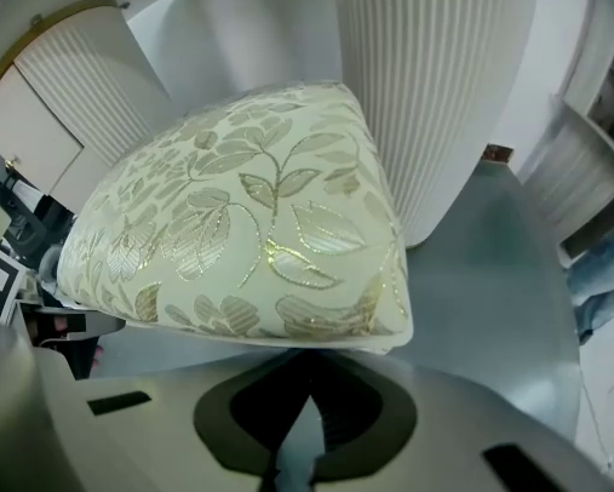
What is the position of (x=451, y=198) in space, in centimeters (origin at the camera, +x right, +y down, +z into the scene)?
(27.9, -9.6, 29.5)

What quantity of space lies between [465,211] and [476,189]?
0.458 feet

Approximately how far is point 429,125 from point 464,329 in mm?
446

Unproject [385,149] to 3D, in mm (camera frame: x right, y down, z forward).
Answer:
(114, -142, 239)

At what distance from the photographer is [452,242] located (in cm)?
43.3

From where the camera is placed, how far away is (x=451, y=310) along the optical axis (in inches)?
14.16

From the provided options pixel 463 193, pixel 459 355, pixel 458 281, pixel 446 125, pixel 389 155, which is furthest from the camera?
pixel 463 193

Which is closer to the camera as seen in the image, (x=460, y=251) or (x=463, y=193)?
(x=460, y=251)

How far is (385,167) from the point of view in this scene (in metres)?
0.262

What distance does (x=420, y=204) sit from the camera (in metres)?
0.300

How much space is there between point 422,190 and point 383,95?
0.545 ft

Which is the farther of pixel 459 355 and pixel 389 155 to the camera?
pixel 459 355

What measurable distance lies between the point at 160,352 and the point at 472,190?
1.148 meters

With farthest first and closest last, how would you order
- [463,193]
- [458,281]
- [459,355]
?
[463,193]
[458,281]
[459,355]

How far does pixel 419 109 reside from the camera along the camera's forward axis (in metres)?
0.171

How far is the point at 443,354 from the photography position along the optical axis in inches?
12.58

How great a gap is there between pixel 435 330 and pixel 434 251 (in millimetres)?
205

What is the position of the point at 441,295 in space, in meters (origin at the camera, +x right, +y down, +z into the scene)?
(0.333, 0.119, 0.381)

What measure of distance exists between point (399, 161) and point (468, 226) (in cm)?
41.1

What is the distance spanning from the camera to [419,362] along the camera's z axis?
1.066 feet

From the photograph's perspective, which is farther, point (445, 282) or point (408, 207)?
point (445, 282)

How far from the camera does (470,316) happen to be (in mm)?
342

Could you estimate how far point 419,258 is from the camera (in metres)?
0.430
